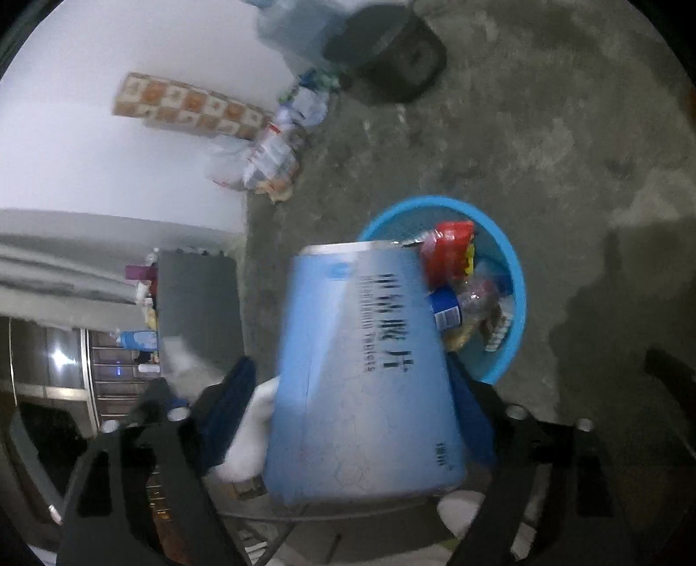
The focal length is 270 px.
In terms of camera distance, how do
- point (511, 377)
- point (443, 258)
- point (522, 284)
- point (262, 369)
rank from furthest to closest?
point (262, 369) > point (511, 377) > point (443, 258) > point (522, 284)

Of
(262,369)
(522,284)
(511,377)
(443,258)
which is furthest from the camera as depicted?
(262,369)

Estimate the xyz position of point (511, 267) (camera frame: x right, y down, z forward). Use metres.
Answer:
(0.158, -0.015, 0.228)

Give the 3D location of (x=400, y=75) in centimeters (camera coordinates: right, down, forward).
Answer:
(12.2, -48.4, 48.5)

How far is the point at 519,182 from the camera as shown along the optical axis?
39.9 cm

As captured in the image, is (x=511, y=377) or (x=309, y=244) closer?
(x=511, y=377)

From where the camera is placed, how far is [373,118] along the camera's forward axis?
0.672 meters

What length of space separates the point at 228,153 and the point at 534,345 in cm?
132.7

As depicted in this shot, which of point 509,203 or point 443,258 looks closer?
point 443,258

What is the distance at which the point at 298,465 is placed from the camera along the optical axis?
79mm

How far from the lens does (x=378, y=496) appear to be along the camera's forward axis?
0.069 meters

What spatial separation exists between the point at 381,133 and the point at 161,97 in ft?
3.059

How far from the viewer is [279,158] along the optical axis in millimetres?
905

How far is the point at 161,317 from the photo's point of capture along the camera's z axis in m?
0.935

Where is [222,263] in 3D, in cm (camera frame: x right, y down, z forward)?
(-62.1, -9.7, 124.1)

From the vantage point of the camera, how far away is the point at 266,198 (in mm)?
1095

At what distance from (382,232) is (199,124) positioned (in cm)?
111.6

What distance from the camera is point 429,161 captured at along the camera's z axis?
54.3 centimetres

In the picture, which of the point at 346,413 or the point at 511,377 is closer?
the point at 346,413

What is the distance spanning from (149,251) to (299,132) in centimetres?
97.9

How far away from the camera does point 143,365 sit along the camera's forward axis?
2.960ft

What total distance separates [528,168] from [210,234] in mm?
1249

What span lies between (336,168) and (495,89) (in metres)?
0.514
